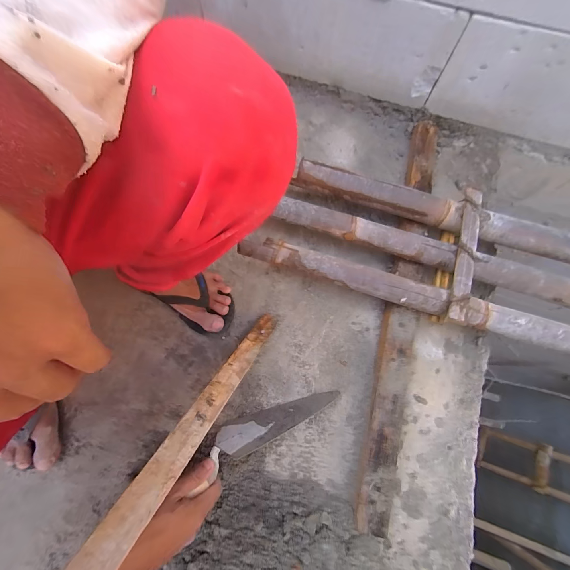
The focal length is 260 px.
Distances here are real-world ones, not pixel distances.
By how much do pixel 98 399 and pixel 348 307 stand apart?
0.51 metres

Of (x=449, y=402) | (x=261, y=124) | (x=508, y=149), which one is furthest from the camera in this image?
(x=508, y=149)

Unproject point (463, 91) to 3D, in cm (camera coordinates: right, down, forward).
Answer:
(41.2, -44.7, 61.1)

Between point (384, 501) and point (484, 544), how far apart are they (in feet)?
7.19

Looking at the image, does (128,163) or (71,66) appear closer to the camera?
(71,66)

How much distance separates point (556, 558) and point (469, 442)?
6.558ft

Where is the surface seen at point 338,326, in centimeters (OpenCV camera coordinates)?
(11.1, 8.6, 54.8)

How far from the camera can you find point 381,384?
480 mm

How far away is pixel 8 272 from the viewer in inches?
4.07

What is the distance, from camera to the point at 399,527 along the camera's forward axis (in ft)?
1.43

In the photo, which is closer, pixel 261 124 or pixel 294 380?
pixel 261 124

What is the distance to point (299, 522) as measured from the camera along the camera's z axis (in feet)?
1.35

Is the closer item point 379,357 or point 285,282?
point 379,357

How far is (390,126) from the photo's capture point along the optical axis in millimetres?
716

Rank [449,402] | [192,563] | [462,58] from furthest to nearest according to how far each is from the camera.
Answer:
[462,58]
[449,402]
[192,563]

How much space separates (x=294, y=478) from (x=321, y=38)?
3.018 feet

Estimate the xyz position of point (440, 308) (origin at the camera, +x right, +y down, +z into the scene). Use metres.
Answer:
(0.284, 0.043, 0.482)

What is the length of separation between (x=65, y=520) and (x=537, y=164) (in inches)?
49.45

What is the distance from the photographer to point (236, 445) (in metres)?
0.38

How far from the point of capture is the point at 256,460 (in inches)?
18.14

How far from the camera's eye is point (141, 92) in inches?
5.80

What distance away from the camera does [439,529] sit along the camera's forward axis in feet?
1.44

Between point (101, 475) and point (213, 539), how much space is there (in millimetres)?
218
